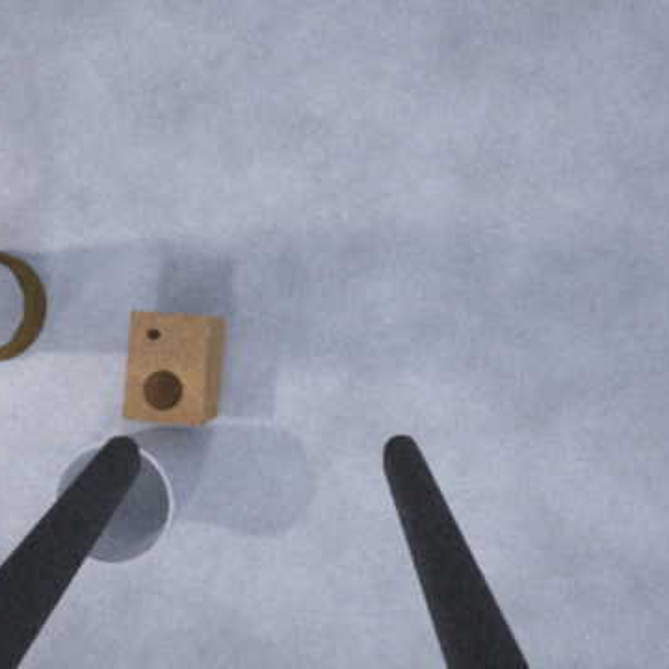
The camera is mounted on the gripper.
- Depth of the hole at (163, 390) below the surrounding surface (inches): 1.2
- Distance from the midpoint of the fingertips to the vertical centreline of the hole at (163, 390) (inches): 4.0
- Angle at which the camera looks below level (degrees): 89
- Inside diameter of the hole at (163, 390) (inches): 1.1
